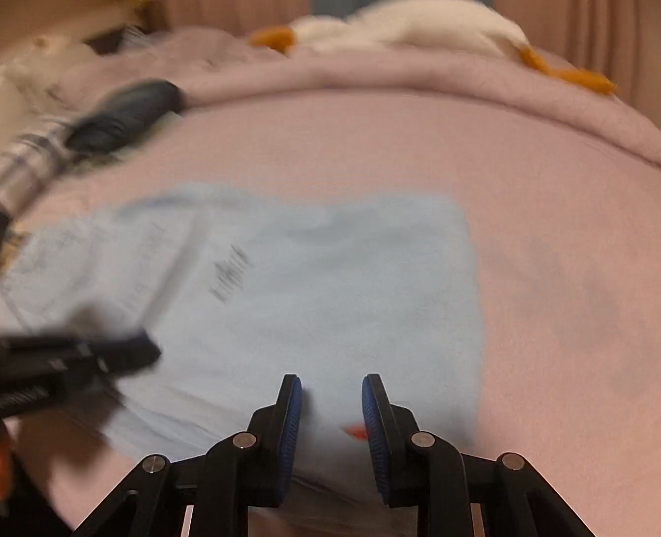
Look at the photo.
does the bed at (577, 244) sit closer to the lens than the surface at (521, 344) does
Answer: No.
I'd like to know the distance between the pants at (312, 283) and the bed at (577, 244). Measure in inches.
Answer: Around 8.6 inches.
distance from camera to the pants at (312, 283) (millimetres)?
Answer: Around 173 millimetres.
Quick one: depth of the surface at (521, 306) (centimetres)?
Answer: Around 15.7 centimetres.
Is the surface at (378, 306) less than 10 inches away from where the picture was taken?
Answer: Yes.
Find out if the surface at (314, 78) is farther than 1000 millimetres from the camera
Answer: No.
